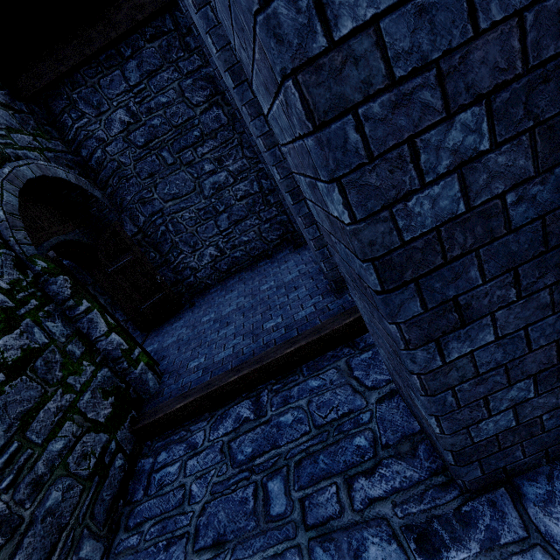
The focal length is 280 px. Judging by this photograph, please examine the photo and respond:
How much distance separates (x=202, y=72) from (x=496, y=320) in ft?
22.9

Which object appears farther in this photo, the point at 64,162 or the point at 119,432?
the point at 64,162

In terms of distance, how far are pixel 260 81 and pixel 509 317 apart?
1.70 m

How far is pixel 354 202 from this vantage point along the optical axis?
3.59 ft

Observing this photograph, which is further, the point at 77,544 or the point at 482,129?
the point at 77,544

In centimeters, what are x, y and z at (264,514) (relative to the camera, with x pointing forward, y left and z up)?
(257, 14, -216)

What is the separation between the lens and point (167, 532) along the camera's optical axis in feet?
9.49

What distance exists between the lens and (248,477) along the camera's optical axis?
9.71ft

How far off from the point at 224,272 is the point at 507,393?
22.2 feet

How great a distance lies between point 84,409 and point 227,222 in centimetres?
490

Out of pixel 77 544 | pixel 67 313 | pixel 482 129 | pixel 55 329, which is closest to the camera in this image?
pixel 482 129

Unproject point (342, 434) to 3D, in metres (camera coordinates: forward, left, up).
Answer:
(2.84, -0.63, -1.57)

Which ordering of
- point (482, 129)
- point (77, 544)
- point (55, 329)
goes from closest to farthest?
point (482, 129), point (77, 544), point (55, 329)

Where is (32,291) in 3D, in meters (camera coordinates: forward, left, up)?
(3.75, 3.31, -0.16)

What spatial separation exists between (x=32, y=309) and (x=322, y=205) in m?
4.12

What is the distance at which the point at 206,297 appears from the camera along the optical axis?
7293 mm

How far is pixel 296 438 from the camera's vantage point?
3057 mm

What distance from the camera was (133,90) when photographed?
5895 mm

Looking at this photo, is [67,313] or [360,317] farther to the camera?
[67,313]

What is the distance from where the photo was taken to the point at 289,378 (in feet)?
12.7

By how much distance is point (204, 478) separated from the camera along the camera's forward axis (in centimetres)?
321

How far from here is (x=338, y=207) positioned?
115cm

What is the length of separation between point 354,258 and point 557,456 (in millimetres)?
2103
